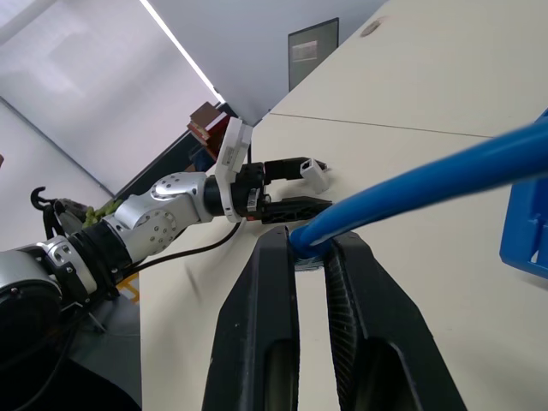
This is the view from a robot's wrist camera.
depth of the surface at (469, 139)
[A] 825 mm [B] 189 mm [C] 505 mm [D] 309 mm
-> D
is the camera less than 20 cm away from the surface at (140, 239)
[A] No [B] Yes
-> A
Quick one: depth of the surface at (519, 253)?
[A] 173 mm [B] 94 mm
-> A
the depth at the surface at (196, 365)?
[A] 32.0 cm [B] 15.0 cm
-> A
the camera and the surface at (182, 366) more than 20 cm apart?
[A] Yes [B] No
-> A
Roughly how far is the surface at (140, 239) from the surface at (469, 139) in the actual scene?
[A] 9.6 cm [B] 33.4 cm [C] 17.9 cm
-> B
